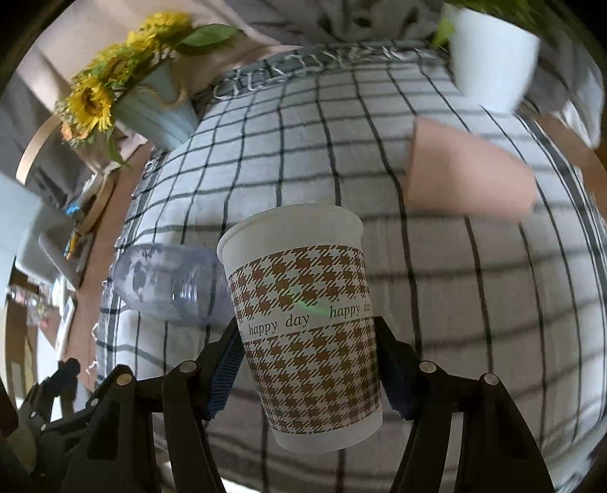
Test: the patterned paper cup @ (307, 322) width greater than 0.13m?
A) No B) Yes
A
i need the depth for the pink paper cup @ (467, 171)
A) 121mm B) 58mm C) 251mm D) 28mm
A
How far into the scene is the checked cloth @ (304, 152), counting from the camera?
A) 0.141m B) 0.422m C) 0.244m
C
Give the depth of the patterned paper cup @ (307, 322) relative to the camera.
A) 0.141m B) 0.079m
B
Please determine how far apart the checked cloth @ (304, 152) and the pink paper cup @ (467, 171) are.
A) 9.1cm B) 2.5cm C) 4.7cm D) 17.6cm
D
